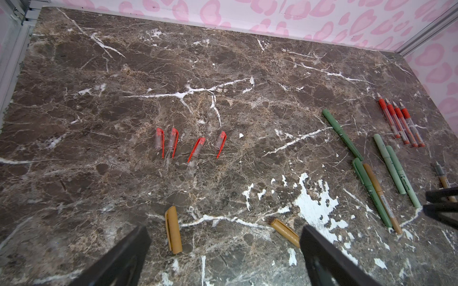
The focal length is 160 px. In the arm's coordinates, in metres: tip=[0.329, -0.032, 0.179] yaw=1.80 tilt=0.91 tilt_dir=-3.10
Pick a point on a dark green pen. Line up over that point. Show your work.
Dark green pen: at (337, 128)
Spot straight below the gripper: (195, 225)
Error right in the image ≈ 0.325 m
Error up in the image ≈ 0.189 m
Image right, in the arm's axes = (cos(yaw), sin(yaw)) = (cos(1.80), sin(1.80)) = (-0.227, 0.974)
Image up, in the arm's axes = (-sin(yaw), cos(yaw)) = (-0.974, -0.227)
Move = error right × image right + error up × image up = 0.325 × (-0.227, 0.974) + 0.189 × (-0.974, -0.227) = (-0.258, 0.274) m
Goal = tip + move = (0.329, -0.032) + (-0.258, 0.274) = (0.071, 0.242) m
Distance to move = √((-0.258)² + 0.274²) = 0.376 m
Lined up before the move (within 0.02 m)? 0.376 ≥ 0.02, so no
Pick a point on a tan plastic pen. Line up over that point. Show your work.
Tan plastic pen: at (396, 227)
Spot straight below the gripper: (195, 225)
Error right in the image ≈ 0.403 m
Error up in the image ≈ -0.010 m
Image right, in the arm's axes = (cos(yaw), sin(yaw)) = (cos(1.80), sin(1.80)) = (-0.227, 0.974)
Image up, in the arm's axes = (-sin(yaw), cos(yaw)) = (-0.974, -0.227)
Move = error right × image right + error up × image up = 0.403 × (-0.227, 0.974) + (-0.010) × (-0.974, -0.227) = (-0.082, 0.395) m
Goal = tip + move = (0.329, -0.032) + (-0.082, 0.395) = (0.247, 0.363) m
Distance to move = √((-0.082)² + 0.395²) = 0.403 m
Lined up before the move (within 0.02 m)? 0.403 ≥ 0.02, so no
